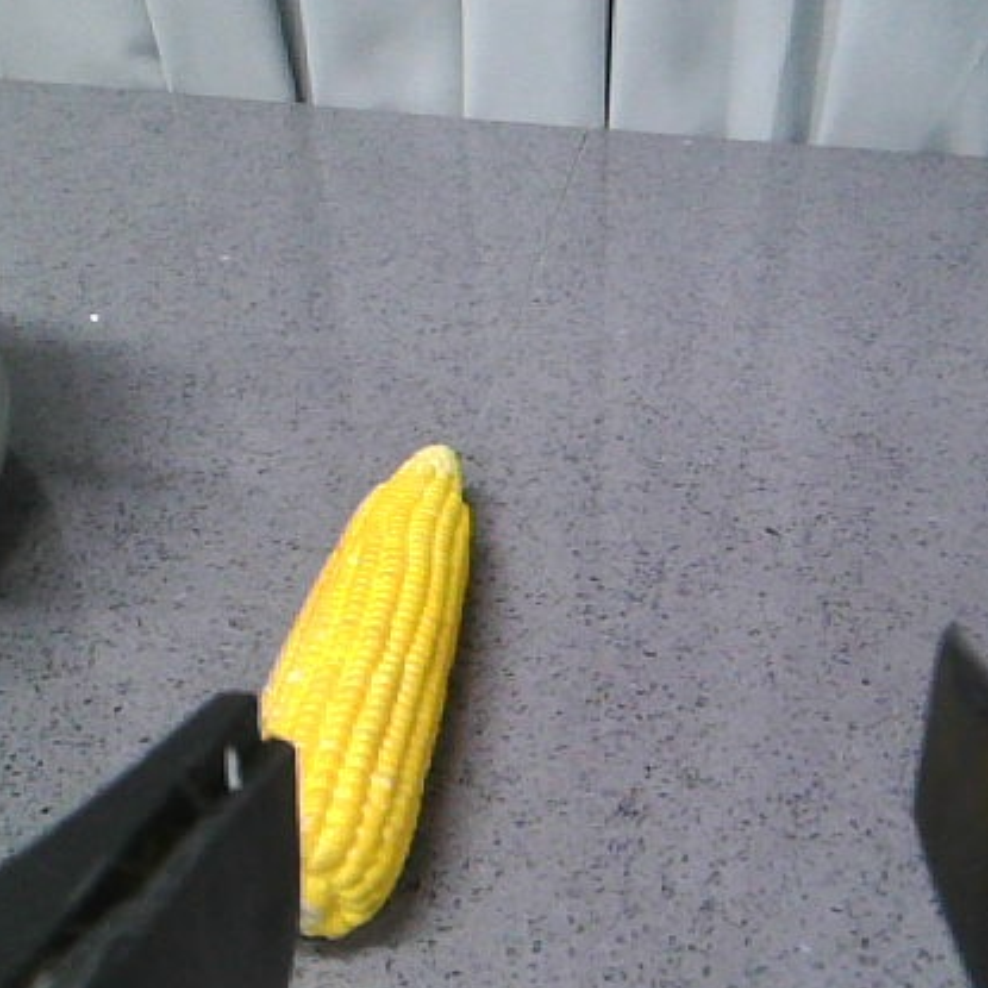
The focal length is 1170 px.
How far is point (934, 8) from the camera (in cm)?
65.7
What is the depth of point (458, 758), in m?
0.35
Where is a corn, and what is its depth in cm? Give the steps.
Location: (355, 689)
Edge pixels: (275, 668), (441, 704)
Apparent span = √((441 - 275)² + (704 - 668)²) = 170 px
Actual span ≈ 4.7 cm
Depth = focal length · actual span / apparent span = 1170 · 4.7 / 170 = 32.3 cm
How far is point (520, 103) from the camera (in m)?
0.73
